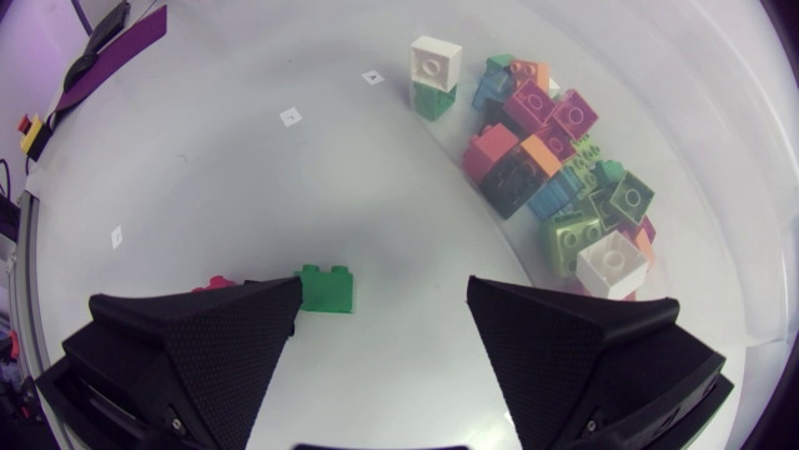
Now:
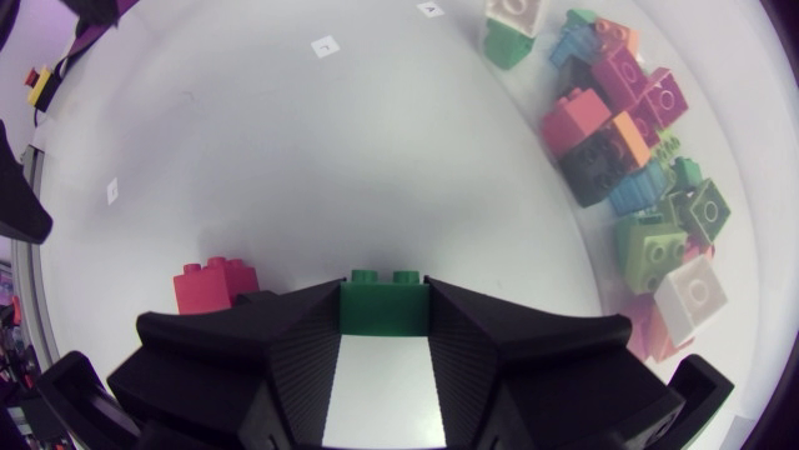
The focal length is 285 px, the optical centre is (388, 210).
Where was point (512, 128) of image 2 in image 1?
[440, 166]
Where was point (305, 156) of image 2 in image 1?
[280, 204]
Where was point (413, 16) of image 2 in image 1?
[359, 85]
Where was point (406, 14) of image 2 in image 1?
[353, 83]
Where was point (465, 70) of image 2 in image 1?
[400, 126]
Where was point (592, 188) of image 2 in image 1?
[508, 202]
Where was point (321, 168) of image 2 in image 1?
[293, 211]
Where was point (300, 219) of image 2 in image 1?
[279, 251]
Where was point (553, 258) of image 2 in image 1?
[484, 262]
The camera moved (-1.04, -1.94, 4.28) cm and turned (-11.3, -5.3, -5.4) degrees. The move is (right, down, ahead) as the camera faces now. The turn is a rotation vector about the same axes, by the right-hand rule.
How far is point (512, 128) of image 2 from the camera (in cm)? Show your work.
Match in image 1: (440, 166)
Lens distortion: too large to triangulate
Estimated depth ≈ 15.0 cm
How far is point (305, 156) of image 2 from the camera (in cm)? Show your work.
Match in image 1: (280, 204)
Lens distortion: small
Corrected for the turn = (280, 204) rotated by (11.3, 5.3, 5.4) degrees = (310, 139)
Disparity in y = 139 − 156 = -17 px
Pixels from centre = 139 − 210 = -71 px
Depth = (focal length × move down − pixels from centre × move ahead) / disparity = (285 × (-1.94) − (-71) × 4.28) / (-17) = (-552.9 − (-303.88)) / (-17) = -249.02 / (-17) = 14.6 cm
